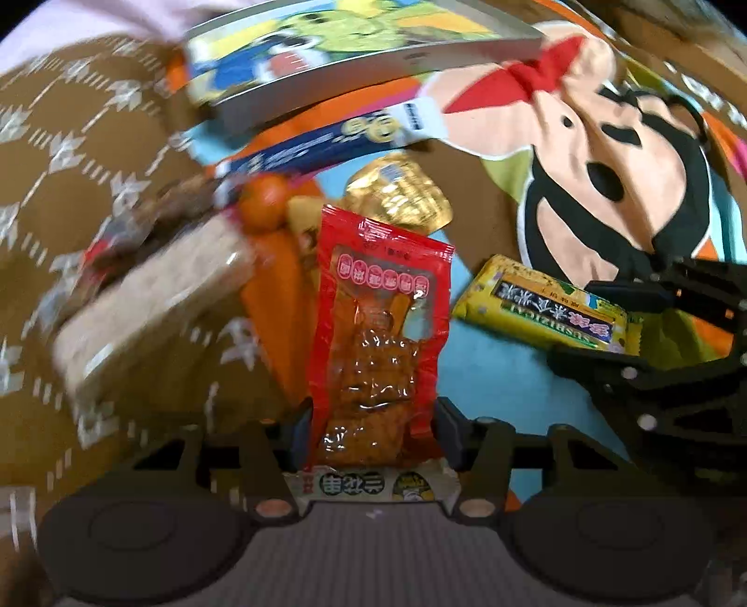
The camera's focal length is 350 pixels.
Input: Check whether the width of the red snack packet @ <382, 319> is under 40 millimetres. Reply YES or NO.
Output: NO
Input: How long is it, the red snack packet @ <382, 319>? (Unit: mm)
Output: 101 millimetres
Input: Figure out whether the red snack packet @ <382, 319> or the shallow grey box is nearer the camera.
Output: the red snack packet
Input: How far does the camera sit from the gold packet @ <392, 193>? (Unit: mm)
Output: 203 millimetres
